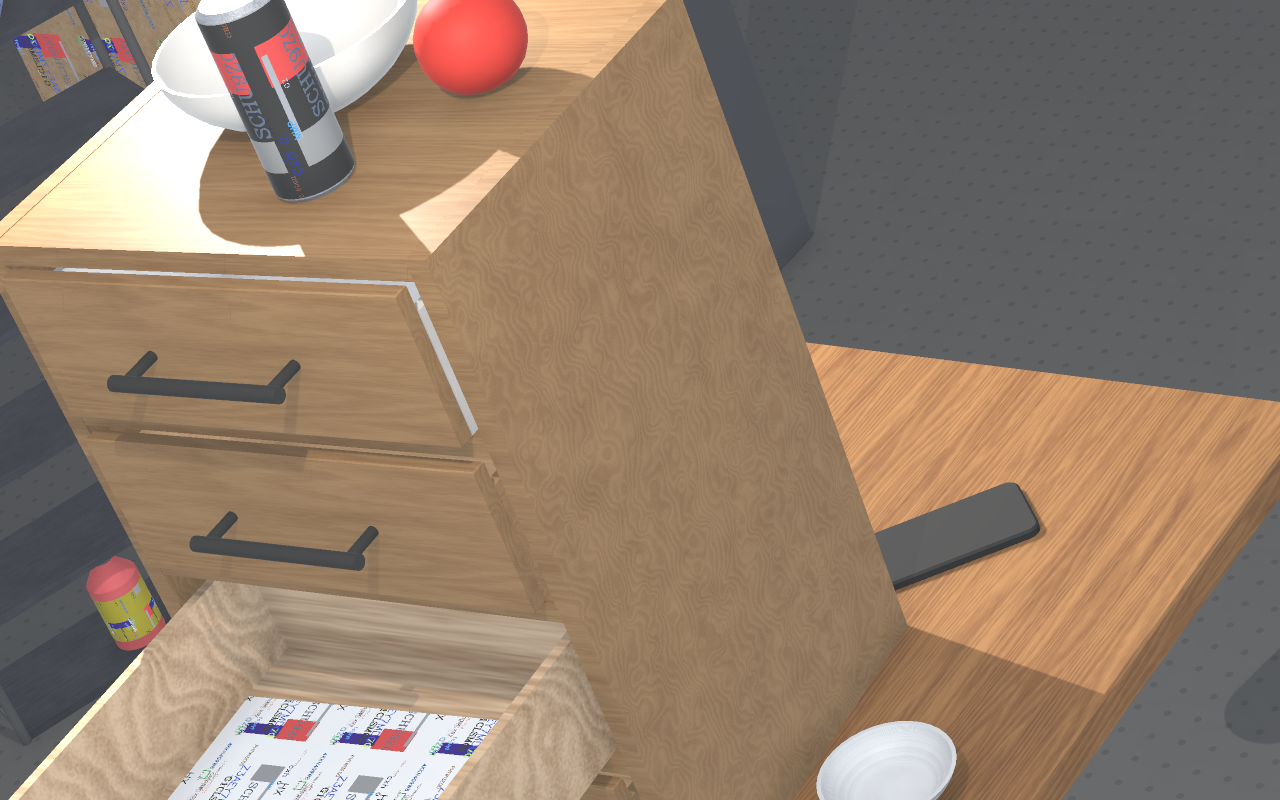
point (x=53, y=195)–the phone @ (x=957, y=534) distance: 0.72m.
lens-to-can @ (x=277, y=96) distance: 1.80m.
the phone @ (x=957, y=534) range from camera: 2.26m.
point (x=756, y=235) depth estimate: 2.01m.
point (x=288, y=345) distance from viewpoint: 1.83m.
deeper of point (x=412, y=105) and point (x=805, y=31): Point (x=805, y=31).
